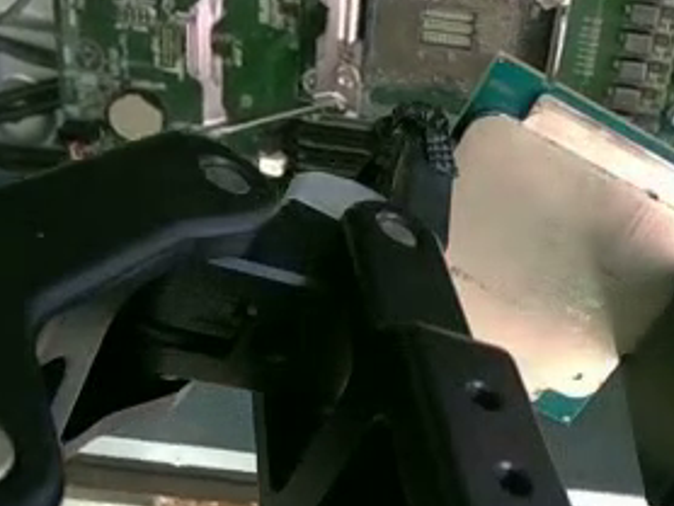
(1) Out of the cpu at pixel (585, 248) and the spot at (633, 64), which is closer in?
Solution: cpu at pixel (585, 248)
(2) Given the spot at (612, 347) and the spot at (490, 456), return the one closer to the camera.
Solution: spot at (490, 456)
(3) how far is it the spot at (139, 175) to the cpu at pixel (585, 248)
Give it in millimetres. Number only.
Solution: 74
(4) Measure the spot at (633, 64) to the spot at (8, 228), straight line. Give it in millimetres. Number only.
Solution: 294
